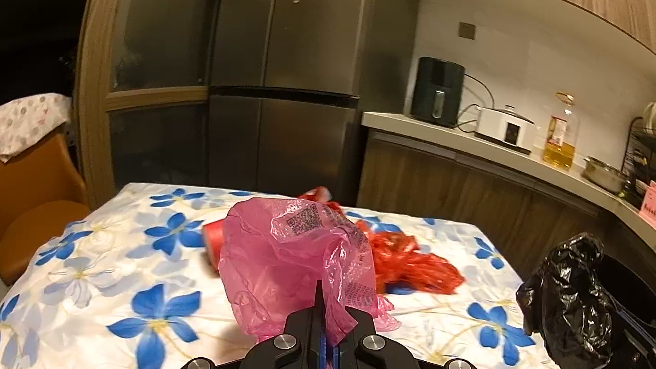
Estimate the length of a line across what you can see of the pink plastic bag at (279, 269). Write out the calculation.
Physical size ≈ 7.3 cm
Edges: (218, 268), (374, 273)
Size in the image = √((374 - 218)² + (273 - 268)²) = 156 px
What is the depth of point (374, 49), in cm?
81.6
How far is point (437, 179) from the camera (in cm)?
87.3
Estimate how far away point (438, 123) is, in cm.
105.1
